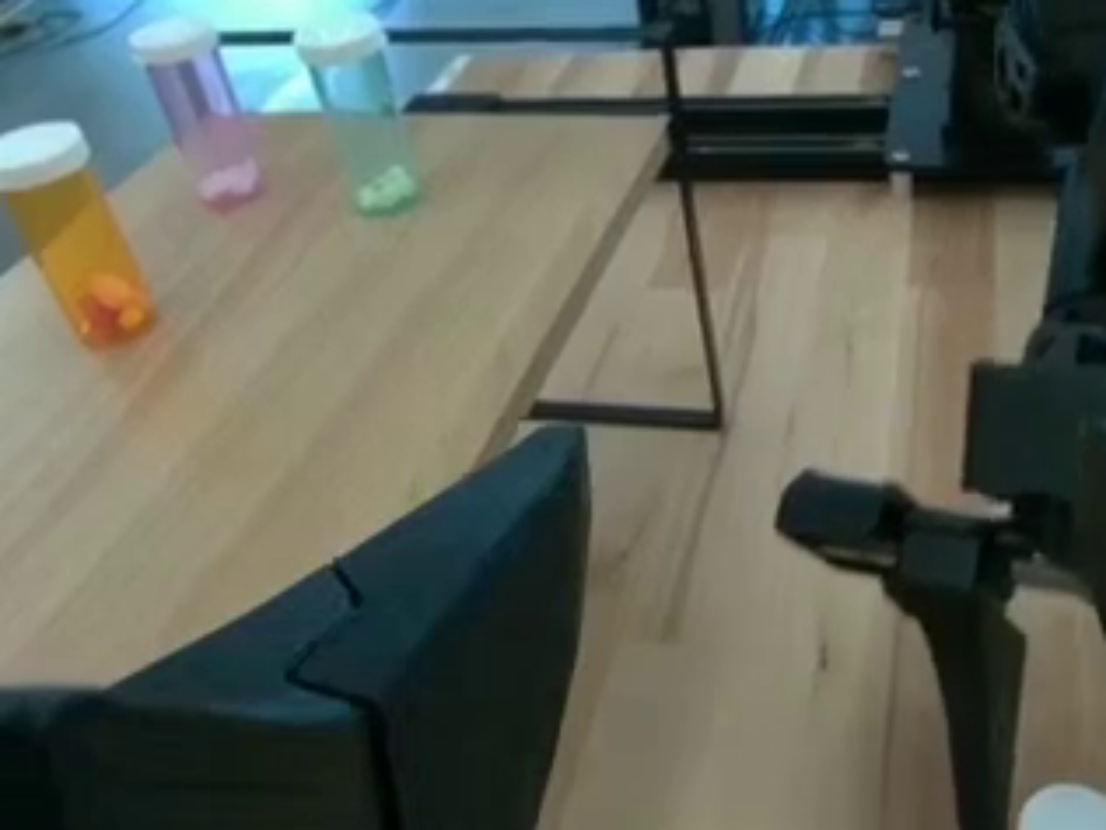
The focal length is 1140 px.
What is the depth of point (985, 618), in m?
0.302
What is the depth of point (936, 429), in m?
0.480
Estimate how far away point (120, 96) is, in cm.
297.8
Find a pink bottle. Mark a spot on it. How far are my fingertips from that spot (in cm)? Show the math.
Where the fingertips would meet: pixel (831, 471), depth ≈ 11.0 cm
Pink bottle: pixel (173, 47), depth ≈ 38.9 cm
Forward = object depth − fingertip depth = 38.9 − 11.0 = 27.9 cm
Right of the fingertips ≈ -20.1 cm
Down from the fingertips ≈ -9.7 cm
Straight-line distance = √(forward² + right² + down²) = √(27.9² + (-20.1)² + (-9.7)²) = 35.7 cm
